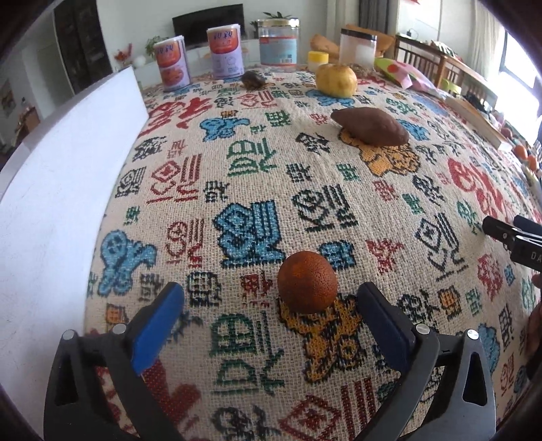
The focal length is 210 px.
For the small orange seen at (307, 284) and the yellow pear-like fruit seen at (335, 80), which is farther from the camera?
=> yellow pear-like fruit
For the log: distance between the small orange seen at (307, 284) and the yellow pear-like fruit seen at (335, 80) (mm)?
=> 285
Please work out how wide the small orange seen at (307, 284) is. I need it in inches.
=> 1.1
